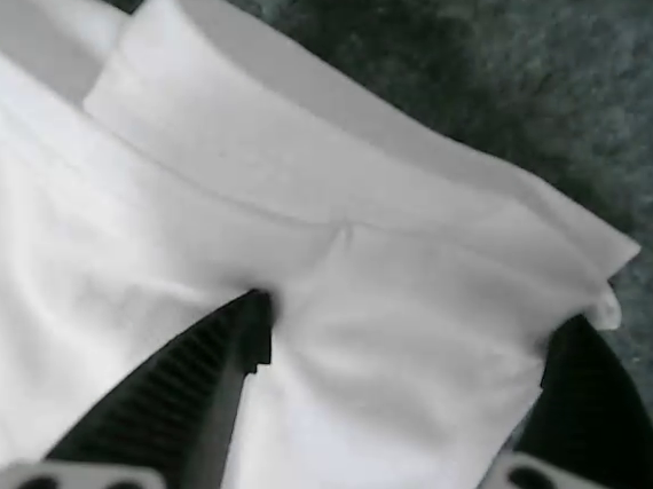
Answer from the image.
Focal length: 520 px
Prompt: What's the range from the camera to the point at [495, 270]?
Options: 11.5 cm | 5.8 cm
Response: 11.5 cm

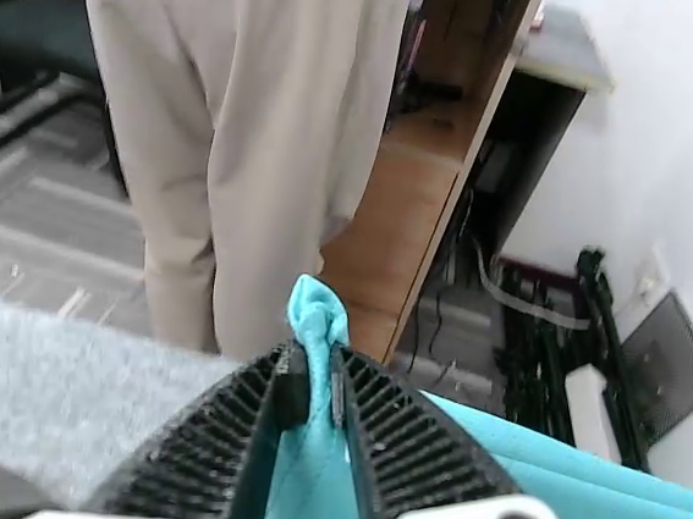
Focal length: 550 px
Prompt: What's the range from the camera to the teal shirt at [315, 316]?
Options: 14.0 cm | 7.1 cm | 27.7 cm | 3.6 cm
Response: 14.0 cm

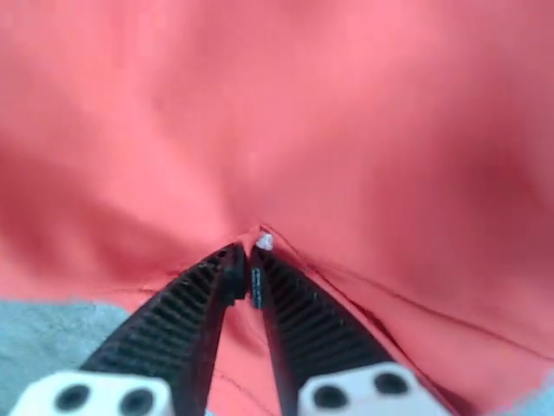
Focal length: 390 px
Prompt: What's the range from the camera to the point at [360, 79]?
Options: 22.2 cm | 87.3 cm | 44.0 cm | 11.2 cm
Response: 11.2 cm

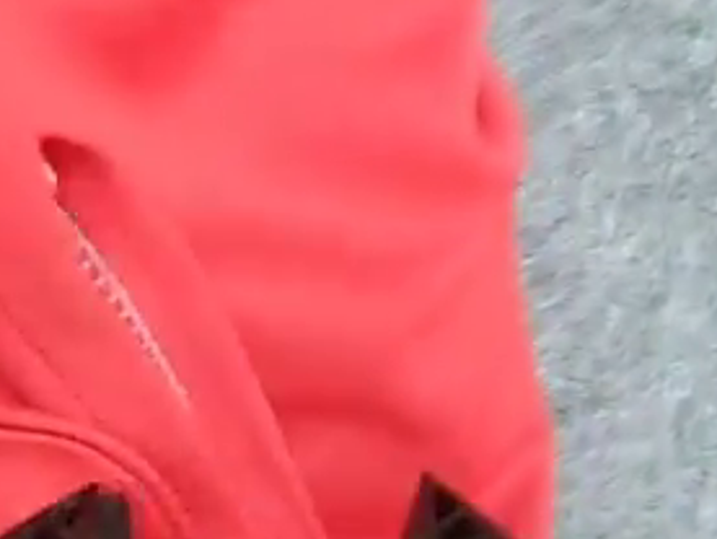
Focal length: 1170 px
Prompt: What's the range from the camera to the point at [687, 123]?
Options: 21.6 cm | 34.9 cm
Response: 21.6 cm

